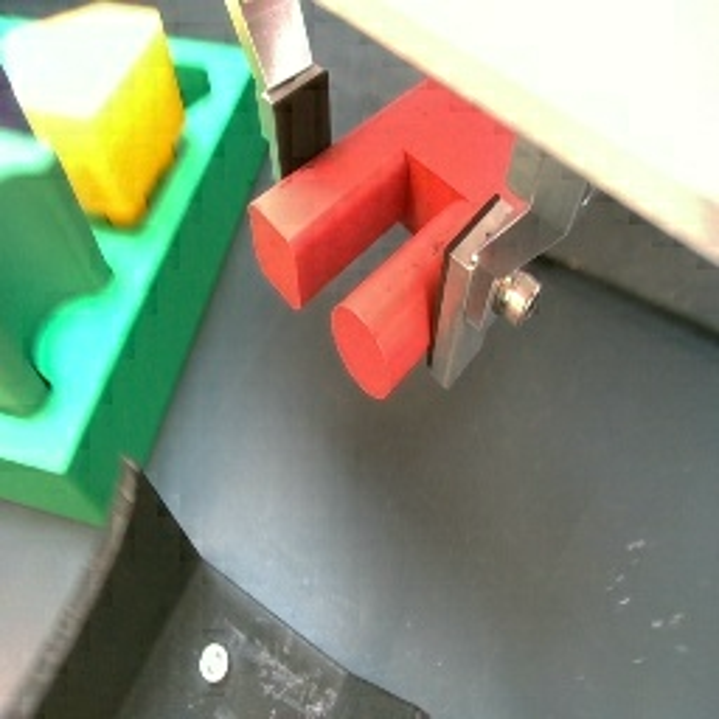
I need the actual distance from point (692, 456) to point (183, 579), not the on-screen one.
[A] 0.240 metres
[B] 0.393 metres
[A]
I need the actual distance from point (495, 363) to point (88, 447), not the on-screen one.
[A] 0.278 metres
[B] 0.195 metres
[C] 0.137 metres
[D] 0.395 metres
[B]
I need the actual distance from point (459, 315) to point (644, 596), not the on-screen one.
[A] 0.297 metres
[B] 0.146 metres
[B]
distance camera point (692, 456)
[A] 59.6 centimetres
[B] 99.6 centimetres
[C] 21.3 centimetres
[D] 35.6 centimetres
[C]
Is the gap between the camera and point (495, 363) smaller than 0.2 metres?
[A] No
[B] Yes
[A]
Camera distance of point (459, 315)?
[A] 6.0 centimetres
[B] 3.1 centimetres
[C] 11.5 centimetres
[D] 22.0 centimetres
[C]
